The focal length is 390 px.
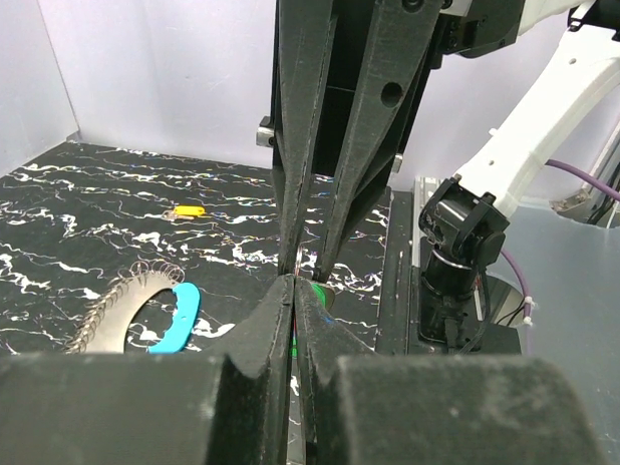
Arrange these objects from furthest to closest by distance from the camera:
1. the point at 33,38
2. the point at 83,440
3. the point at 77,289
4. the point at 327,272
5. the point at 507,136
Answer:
the point at 33,38, the point at 77,289, the point at 507,136, the point at 327,272, the point at 83,440

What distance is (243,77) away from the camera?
71.4cm

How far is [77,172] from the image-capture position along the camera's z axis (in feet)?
2.398

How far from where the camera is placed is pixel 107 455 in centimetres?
2.8

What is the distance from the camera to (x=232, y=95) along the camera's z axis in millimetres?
739

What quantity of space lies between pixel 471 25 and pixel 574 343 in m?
0.450

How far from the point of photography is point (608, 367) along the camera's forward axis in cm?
44.4

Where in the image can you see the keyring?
(110, 311)

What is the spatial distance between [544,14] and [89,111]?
2.787 ft

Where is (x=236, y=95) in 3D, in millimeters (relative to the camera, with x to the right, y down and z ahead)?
(-139, -257, 737)

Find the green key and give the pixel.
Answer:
(318, 294)

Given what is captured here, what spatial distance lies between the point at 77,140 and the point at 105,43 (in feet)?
0.791

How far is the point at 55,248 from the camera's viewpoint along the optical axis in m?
0.555

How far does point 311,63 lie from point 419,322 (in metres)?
0.394

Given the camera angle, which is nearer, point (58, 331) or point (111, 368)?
point (111, 368)

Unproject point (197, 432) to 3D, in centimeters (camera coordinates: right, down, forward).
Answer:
(-0.9, 1.5, 3.0)

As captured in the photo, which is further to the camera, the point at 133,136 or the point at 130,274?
the point at 133,136

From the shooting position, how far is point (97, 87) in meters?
0.795

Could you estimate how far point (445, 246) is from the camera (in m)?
0.451
